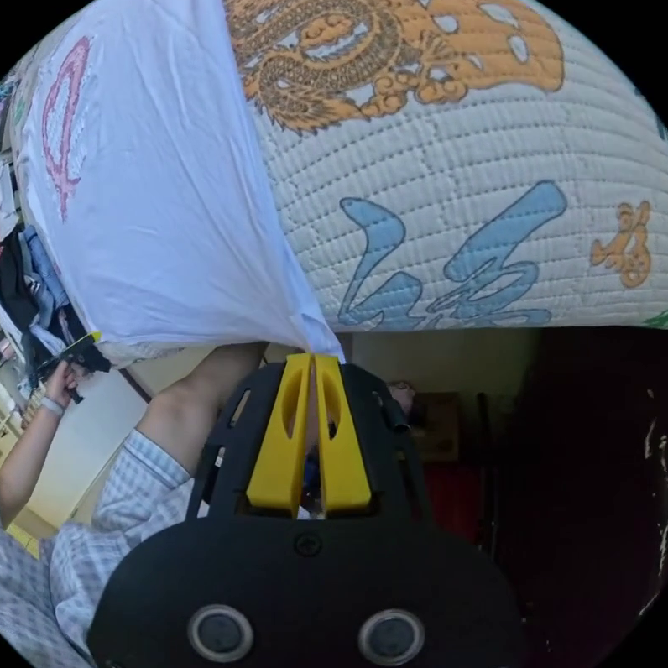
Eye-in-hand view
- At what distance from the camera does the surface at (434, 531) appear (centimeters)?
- Around 4.2 cm.
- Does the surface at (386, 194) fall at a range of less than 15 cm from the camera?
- Yes.
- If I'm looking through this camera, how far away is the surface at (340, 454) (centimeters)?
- Around 6.8 cm.
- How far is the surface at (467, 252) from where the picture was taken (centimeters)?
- Around 10.4 cm.
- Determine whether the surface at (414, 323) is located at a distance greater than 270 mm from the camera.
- No.
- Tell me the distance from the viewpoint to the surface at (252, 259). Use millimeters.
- Around 141 mm.
